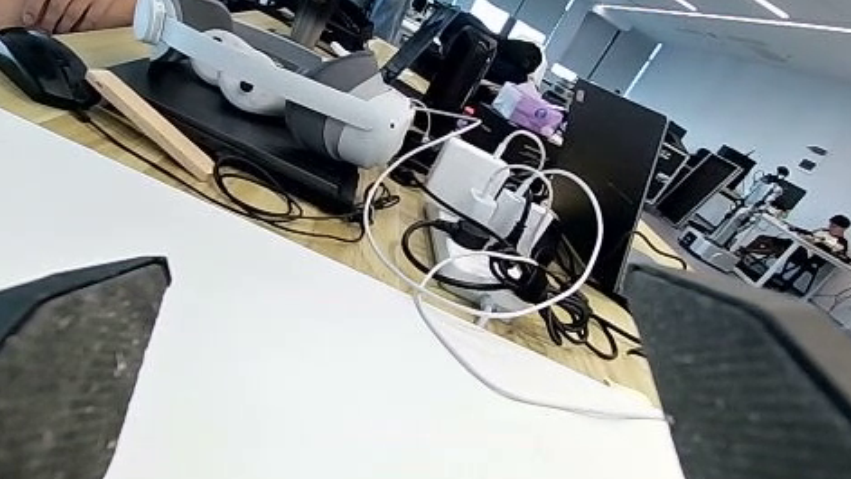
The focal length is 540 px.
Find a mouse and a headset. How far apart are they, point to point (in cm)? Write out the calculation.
Mouse: at (33, 60), depth ≈ 46.9 cm
Headset: at (338, 109), depth ≈ 54.2 cm
Offset in the image plane ≈ 25.3 cm
Depth offset = 54.2 − 46.9 = 7.3 cm
Total distance = √(offset in the image plane² + depth offset²) = √(25.3² + 7.3²) = 26.3 cm
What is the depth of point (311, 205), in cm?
55.1
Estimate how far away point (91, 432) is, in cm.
7.1
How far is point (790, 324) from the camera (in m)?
0.06
